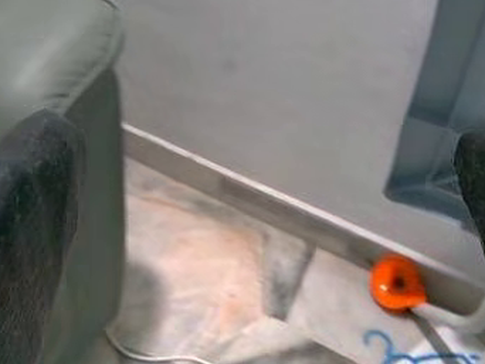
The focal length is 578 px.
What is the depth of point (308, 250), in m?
1.076
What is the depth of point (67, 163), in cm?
8.8
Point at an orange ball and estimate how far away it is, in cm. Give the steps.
Location: (396, 282)
Endpoints: (372, 294), (418, 273)
Span in pixels = sqrt((418 - 372)^2 + (294 - 273)^2) = 51 px
Real span ≈ 8.6 cm
Distance = focal length * real span / span in pixels = 578 * 8.6 / 51 = 97.5 cm
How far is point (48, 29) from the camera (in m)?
0.608
